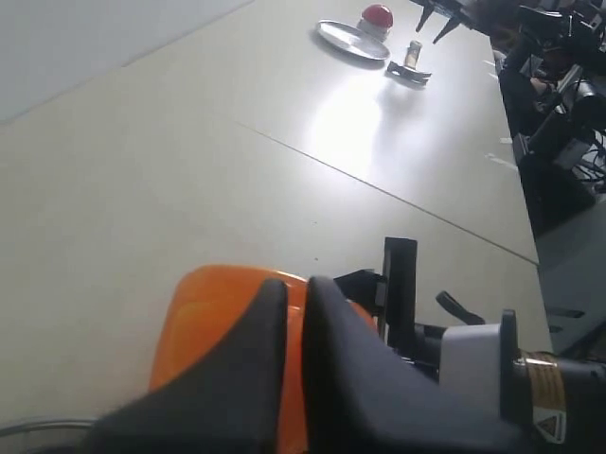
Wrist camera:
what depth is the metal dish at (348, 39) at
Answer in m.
Its depth is about 1.022 metres.
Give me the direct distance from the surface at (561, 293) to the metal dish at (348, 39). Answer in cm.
Just about 75.9 centimetres.
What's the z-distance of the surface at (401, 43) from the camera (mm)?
I'd say 1178 millimetres.
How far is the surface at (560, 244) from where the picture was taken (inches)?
About 41.8 inches from the camera.
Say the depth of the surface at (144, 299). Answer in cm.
About 43.3 centimetres from the camera.
